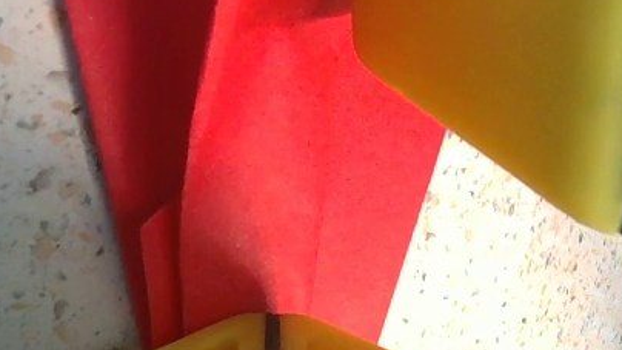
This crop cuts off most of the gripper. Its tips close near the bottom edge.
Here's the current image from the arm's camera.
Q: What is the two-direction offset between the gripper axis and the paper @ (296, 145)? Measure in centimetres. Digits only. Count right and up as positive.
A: [0.3, 2.7]
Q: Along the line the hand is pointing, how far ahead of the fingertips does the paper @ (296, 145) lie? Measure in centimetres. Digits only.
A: 1.5
